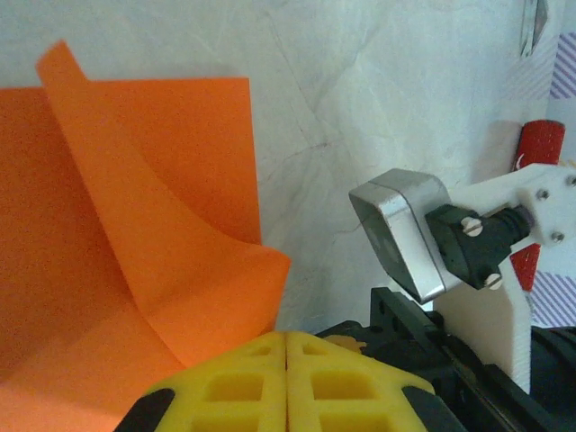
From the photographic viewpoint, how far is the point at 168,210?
108mm

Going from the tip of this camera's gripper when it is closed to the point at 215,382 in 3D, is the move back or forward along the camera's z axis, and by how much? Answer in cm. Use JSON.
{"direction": "back", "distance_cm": 2.3}

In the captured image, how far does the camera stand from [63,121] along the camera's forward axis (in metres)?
0.085

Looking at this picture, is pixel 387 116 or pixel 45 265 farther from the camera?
pixel 387 116

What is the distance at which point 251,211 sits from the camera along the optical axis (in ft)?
0.444

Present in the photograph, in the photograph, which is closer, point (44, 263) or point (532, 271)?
point (44, 263)

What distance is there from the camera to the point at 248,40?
121mm

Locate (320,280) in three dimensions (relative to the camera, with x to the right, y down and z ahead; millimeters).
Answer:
(19, 31, 176)

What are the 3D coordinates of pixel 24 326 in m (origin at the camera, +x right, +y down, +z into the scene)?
(-0.065, 0.028, 0.089)

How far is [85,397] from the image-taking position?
0.335 feet

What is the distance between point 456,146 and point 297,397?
263mm

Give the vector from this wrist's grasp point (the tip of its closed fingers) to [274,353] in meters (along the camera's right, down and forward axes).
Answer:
(-0.003, -0.005, -0.016)

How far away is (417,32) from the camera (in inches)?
7.89

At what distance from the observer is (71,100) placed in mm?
87

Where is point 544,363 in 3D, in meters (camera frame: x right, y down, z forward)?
(0.101, 0.056, 0.134)

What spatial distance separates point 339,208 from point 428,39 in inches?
4.89

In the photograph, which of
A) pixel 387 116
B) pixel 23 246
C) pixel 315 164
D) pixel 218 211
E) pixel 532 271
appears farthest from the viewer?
pixel 532 271

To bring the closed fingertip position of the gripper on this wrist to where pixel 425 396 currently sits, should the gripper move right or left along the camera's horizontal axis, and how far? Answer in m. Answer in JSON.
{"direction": "right", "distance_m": 0.024}

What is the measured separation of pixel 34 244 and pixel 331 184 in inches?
4.70

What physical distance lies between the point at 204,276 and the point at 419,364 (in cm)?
8.2

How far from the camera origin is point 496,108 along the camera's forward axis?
325mm

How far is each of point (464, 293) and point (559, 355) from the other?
49 mm

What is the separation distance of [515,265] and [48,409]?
0.413 m

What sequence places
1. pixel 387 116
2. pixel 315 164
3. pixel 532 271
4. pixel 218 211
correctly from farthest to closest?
pixel 532 271 → pixel 387 116 → pixel 315 164 → pixel 218 211

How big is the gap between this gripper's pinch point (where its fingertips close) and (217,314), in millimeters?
37

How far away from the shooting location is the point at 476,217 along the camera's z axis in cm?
10.2

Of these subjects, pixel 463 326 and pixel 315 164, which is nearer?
pixel 463 326
